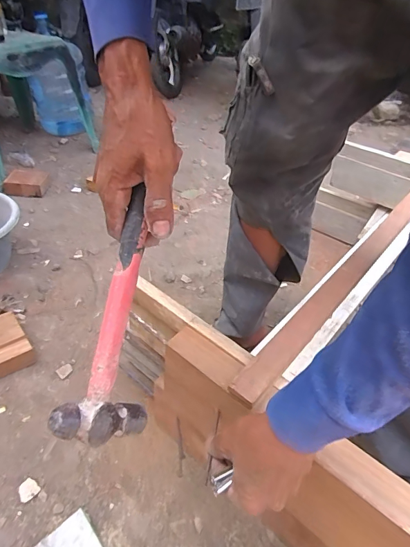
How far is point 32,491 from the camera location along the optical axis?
61.2 centimetres

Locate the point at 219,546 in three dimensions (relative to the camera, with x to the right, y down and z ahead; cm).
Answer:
(1.9, 39.8, 58.7)

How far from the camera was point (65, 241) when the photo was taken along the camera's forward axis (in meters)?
1.114

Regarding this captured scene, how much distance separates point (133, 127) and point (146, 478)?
57.2 cm

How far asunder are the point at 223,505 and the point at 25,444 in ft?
1.145

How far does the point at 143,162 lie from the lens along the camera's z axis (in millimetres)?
327

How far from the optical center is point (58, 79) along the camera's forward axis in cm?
150.3

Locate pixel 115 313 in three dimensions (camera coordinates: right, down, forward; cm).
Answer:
(-8.0, 3.5, 34.0)

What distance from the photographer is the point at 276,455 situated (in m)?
0.355

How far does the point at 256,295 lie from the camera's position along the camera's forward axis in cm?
74.6

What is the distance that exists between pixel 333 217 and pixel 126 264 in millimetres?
950

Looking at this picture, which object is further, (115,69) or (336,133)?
(336,133)

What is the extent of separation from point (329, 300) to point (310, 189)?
0.194 meters

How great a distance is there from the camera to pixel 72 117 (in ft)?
5.276

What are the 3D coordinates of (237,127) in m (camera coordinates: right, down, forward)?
(0.048, -0.222, 0.573)

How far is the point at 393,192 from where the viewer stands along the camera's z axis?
1040 mm

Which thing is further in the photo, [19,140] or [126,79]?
[19,140]

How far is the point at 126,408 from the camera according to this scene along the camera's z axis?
0.357 metres

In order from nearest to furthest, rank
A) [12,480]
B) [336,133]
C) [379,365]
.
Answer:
[379,365] → [336,133] → [12,480]

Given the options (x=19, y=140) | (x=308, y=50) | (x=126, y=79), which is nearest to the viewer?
(x=126, y=79)

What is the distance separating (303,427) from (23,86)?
185.3cm

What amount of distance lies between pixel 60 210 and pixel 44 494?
86.9 cm
